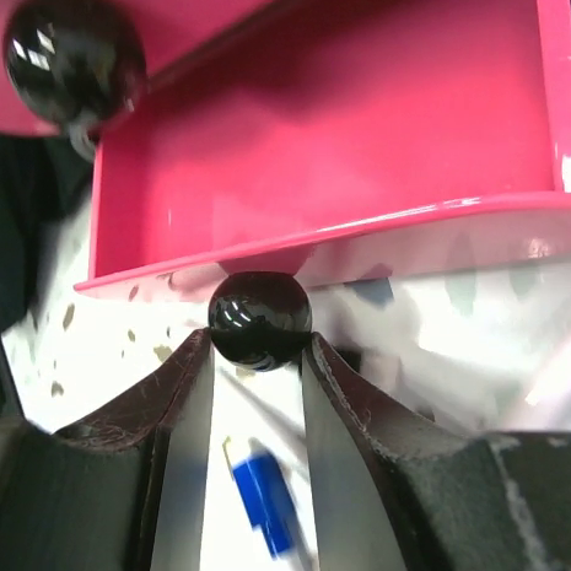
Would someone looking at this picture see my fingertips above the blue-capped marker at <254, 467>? Yes
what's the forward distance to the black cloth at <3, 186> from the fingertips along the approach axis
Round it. Roughly 0.14 m
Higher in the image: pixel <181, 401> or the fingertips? The fingertips
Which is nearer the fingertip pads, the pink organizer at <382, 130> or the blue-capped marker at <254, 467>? The blue-capped marker
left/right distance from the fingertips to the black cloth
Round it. 0.15 m left
